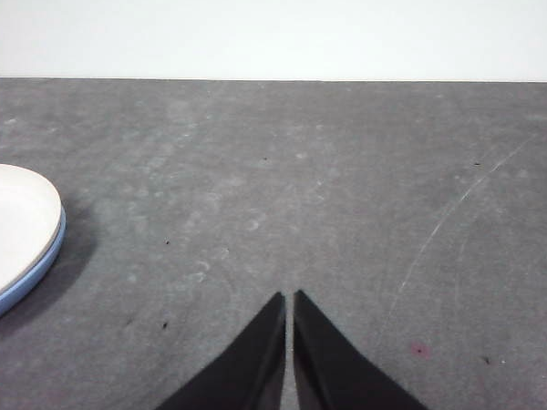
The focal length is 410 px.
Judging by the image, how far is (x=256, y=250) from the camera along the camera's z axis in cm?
32.5

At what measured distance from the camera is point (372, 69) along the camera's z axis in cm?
66.9

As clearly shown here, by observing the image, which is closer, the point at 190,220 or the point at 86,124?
the point at 190,220

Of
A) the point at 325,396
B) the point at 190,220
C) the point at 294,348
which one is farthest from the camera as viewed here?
the point at 190,220

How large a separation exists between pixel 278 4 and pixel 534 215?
0.477 m

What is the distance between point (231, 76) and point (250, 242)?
17.83 inches

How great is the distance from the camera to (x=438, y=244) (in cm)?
32.4

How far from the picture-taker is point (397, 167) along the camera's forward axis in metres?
0.433

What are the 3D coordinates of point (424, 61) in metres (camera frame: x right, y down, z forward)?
(0.241, -0.229, 0.652)

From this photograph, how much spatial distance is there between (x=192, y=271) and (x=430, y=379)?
0.574 feet

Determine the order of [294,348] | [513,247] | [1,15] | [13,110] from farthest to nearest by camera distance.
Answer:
[1,15] → [13,110] → [513,247] → [294,348]

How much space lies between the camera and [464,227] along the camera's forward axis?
34.1 cm

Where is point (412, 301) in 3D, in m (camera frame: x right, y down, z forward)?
(0.094, 0.065, 0.275)

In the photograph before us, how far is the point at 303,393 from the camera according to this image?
0.104 meters

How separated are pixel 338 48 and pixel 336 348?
2.108ft

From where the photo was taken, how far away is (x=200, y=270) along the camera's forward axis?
0.309 m

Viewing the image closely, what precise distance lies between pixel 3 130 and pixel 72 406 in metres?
0.462

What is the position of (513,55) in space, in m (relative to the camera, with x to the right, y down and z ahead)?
(0.372, -0.233, 0.629)

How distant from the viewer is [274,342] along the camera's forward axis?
0.092 metres

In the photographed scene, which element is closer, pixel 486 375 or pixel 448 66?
pixel 486 375

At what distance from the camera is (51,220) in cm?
32.7

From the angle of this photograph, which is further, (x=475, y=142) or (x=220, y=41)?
(x=220, y=41)

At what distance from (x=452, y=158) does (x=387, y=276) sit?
0.211 meters
